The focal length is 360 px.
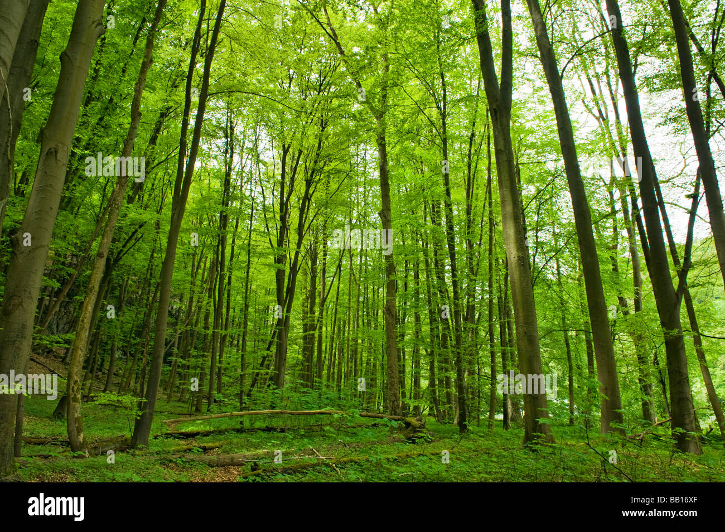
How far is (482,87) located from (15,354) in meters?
16.9

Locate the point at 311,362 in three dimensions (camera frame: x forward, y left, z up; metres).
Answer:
(14.77, 2.11, -3.98)

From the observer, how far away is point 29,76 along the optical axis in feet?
13.1

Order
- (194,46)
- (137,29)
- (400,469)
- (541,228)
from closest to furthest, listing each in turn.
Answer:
(400,469)
(194,46)
(137,29)
(541,228)

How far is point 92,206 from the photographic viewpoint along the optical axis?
11.4 metres

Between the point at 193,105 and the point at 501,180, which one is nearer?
the point at 501,180

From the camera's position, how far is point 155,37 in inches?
340

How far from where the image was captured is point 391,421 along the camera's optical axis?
6438 millimetres

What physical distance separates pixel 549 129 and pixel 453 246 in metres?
7.23

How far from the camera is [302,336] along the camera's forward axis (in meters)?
17.6

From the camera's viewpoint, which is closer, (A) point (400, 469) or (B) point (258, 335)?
(A) point (400, 469)

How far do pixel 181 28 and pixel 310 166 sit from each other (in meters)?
5.61

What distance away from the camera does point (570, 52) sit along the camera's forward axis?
947cm

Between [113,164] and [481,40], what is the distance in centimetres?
1117

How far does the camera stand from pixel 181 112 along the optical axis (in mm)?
11148

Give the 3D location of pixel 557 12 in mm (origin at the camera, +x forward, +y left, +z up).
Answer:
(9242, -5043, 6558)

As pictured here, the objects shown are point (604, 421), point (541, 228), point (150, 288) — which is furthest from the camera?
point (150, 288)

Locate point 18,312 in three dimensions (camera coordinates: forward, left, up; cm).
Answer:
(362, 349, -47)

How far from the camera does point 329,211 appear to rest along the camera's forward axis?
16.6 meters

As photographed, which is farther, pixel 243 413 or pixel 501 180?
pixel 243 413

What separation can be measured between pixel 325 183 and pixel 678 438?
13647mm

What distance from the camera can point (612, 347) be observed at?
6.34m
